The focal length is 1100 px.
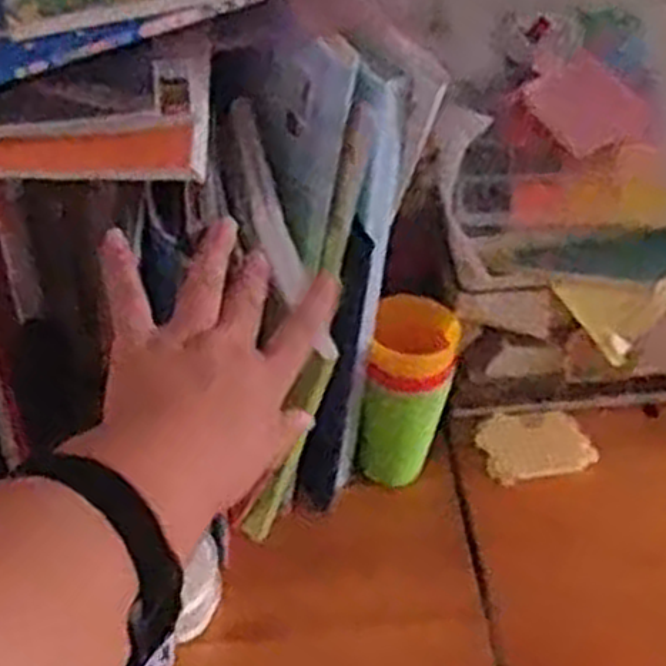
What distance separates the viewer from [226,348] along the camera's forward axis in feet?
1.60

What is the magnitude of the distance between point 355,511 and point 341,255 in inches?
8.43

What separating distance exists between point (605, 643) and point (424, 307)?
23.2 centimetres

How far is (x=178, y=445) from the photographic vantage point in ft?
1.39

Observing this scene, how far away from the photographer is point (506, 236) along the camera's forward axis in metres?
0.69

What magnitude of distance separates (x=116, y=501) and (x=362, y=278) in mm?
268

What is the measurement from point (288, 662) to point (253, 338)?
9.85 inches

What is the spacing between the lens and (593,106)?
0.73 m

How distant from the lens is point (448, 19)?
2.757 ft

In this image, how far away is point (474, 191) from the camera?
691 mm

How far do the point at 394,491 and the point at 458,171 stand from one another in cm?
22.5

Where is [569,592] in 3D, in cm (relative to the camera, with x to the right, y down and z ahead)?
(14.7, 16.3, 69.9)

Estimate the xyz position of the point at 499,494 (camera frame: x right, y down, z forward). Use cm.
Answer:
(11.3, 11.0, 75.8)

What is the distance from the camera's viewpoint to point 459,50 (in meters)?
0.86

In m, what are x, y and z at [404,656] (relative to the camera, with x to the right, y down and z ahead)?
(0.043, 0.197, 0.670)

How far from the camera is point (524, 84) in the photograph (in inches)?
28.89

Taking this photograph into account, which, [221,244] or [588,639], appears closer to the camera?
[221,244]

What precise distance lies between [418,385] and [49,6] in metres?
0.32

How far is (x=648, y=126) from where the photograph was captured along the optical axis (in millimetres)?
741

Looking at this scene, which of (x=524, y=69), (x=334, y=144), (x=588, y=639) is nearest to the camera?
(x=334, y=144)

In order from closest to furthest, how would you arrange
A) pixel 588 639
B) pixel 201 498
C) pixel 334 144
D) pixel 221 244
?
pixel 201 498 < pixel 221 244 < pixel 334 144 < pixel 588 639

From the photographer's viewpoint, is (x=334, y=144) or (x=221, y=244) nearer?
(x=221, y=244)
